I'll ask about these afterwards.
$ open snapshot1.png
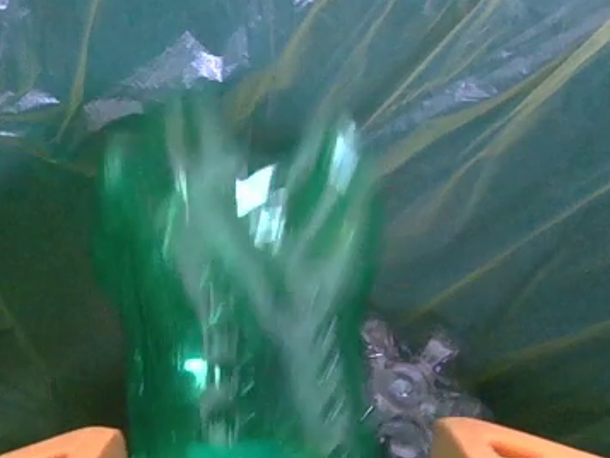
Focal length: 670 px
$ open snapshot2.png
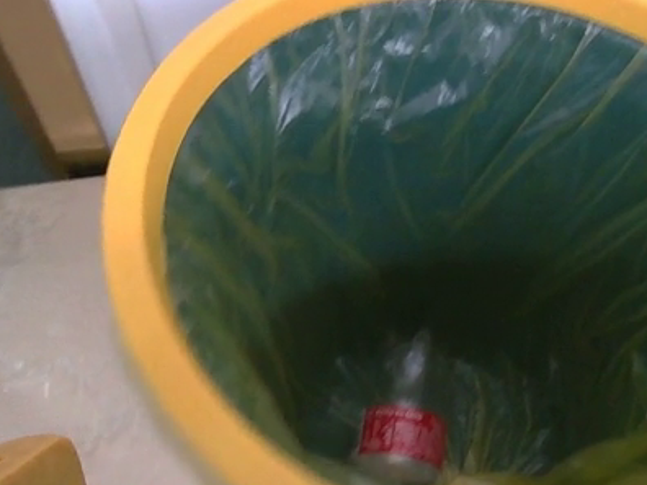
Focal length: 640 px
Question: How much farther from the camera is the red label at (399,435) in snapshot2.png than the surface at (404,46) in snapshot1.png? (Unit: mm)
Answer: 259 mm

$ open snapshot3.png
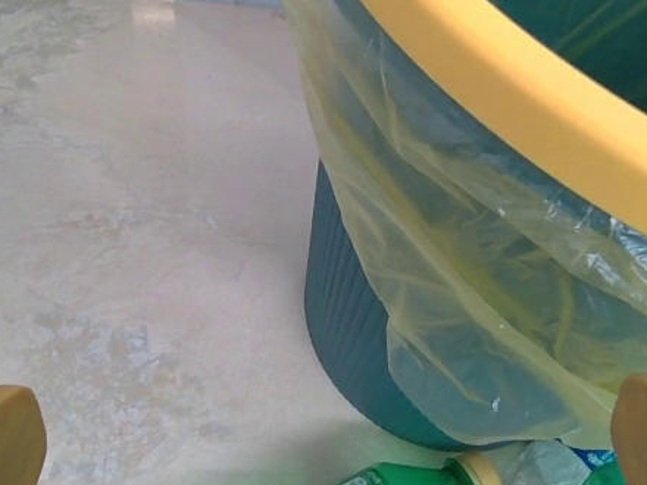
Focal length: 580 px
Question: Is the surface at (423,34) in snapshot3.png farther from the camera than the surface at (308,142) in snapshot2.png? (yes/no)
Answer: no

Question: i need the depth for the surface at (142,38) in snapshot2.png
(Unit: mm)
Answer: 549 mm

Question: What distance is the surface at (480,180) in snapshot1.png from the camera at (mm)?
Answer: 165 mm

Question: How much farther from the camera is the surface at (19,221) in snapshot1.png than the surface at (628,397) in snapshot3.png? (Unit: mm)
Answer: 52 mm

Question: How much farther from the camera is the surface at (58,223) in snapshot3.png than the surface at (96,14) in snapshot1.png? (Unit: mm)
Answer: 283 mm

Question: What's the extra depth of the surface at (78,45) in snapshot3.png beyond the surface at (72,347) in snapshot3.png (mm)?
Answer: 130 mm

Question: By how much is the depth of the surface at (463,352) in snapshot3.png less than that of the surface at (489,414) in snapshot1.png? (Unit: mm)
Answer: 34 mm

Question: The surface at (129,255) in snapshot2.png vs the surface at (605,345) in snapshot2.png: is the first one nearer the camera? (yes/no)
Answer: yes

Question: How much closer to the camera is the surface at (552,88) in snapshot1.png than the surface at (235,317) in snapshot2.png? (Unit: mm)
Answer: 158 mm

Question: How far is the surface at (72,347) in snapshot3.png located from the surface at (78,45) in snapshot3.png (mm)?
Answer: 282 mm

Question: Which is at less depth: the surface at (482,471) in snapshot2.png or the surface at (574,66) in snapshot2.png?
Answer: the surface at (574,66) in snapshot2.png

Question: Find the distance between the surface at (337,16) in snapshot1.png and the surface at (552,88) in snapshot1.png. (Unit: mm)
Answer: 49 mm

